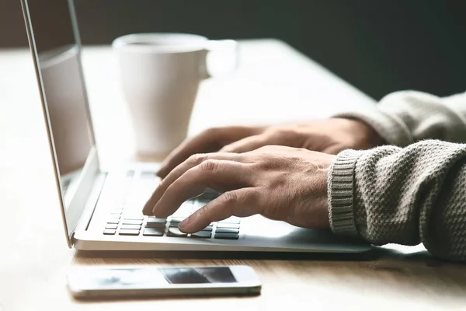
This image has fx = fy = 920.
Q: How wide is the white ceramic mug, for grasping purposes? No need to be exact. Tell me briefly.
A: Maybe 77 millimeters.
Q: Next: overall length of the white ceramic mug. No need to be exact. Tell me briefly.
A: Around 126 millimeters long.
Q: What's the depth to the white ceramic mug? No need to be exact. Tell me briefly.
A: It's about 885 millimeters away.
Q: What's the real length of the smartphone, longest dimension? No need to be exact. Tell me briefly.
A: Roughly 129 millimeters at its longest.
